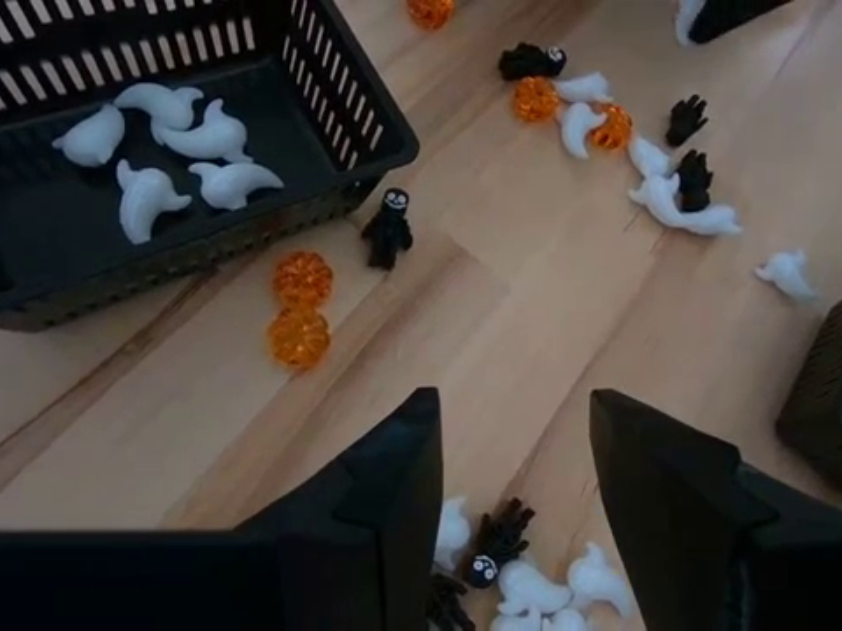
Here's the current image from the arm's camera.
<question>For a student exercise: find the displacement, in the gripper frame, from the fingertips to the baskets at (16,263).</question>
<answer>17.3 centimeters left, 0.7 centimeters up, 9.6 centimeters forward</answer>
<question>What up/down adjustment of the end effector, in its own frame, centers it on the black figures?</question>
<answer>1.3 centimeters up</answer>
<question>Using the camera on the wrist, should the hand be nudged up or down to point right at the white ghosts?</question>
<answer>Up</answer>
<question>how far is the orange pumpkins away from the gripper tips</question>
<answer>14.1 centimeters</answer>
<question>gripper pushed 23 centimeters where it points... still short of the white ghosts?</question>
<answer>Nope</answer>
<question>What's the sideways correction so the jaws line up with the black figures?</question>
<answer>4.9 centimeters left</answer>
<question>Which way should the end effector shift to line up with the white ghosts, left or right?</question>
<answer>Left</answer>
